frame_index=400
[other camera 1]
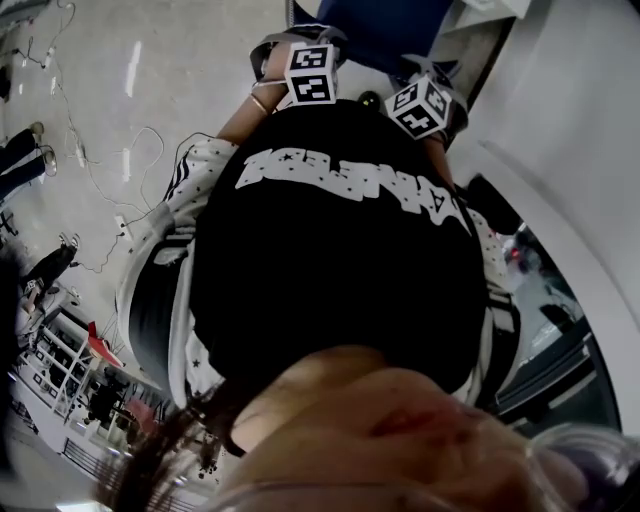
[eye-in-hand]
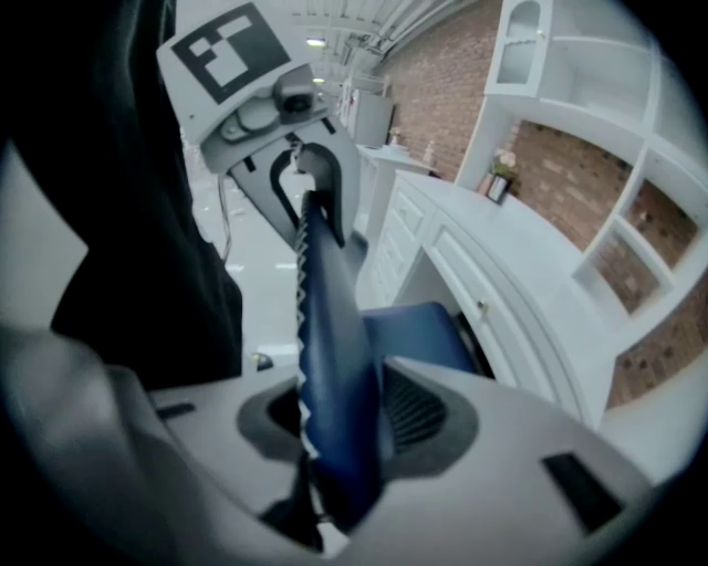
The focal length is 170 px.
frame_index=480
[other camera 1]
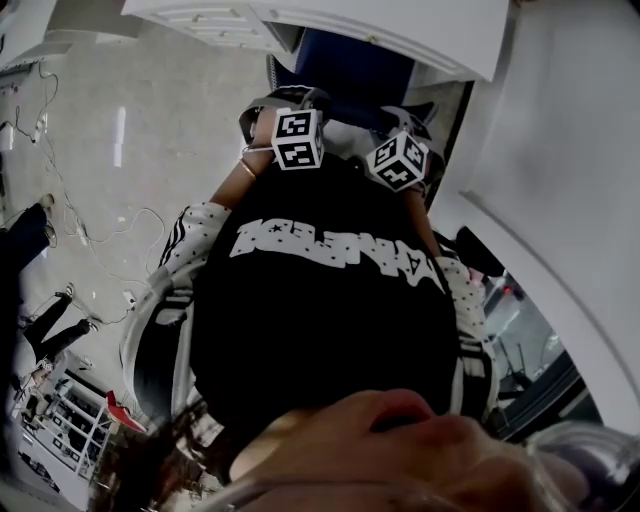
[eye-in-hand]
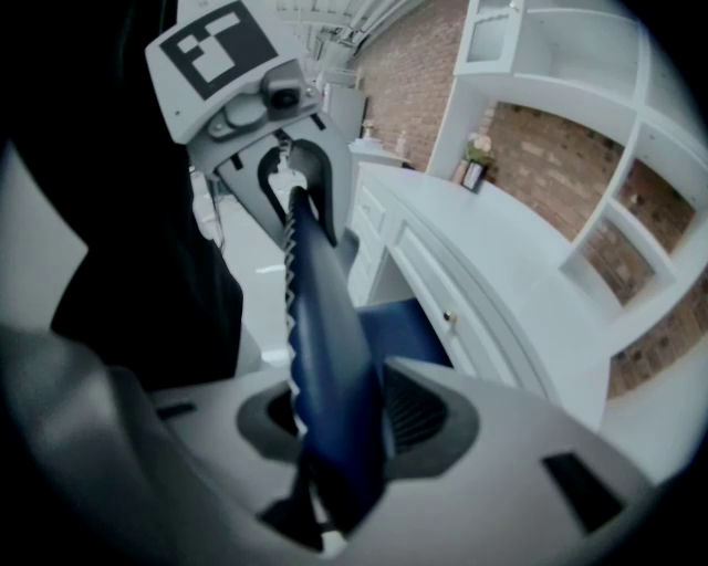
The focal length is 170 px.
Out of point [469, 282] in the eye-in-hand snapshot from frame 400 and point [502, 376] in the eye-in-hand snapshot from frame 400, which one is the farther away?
Point [469, 282] in the eye-in-hand snapshot from frame 400
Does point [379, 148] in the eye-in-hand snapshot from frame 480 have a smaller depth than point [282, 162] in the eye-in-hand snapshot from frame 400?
No
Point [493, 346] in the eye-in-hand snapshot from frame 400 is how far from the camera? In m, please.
0.285 meters
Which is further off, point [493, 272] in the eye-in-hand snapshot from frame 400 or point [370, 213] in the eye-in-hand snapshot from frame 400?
Point [370, 213] in the eye-in-hand snapshot from frame 400
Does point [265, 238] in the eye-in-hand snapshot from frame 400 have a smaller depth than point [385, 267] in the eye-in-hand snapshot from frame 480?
No
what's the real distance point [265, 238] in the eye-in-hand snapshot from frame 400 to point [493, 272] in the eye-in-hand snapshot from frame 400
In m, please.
1.668 meters
